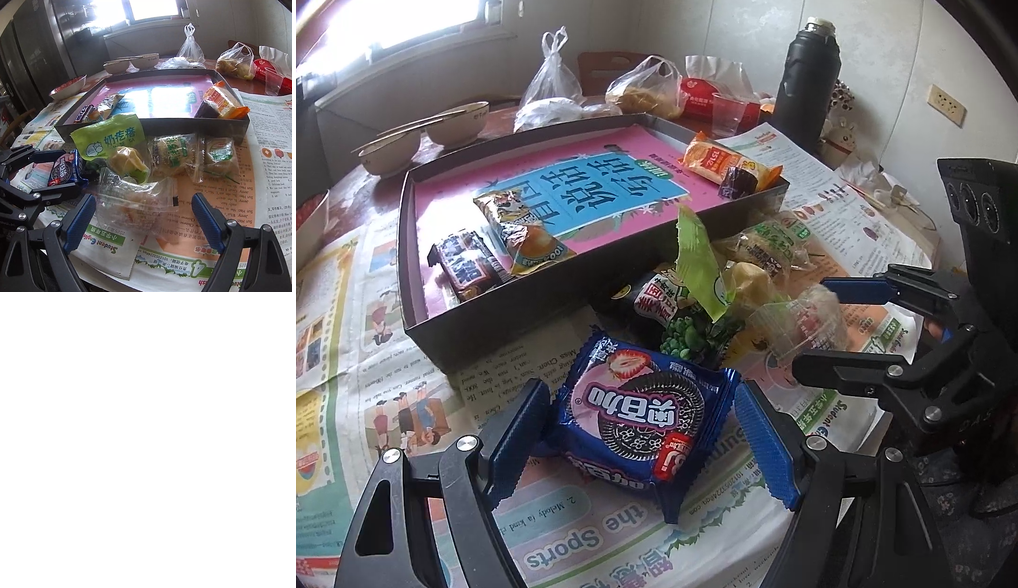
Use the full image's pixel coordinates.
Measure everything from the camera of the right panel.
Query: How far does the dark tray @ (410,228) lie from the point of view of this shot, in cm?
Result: 16cm
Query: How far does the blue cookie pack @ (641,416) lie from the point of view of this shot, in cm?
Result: 10cm
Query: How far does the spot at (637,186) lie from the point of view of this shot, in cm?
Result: 25cm
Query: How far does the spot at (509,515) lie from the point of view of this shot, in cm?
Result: 8cm
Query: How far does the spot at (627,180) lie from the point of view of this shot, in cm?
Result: 25cm
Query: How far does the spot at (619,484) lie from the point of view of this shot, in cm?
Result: 10cm
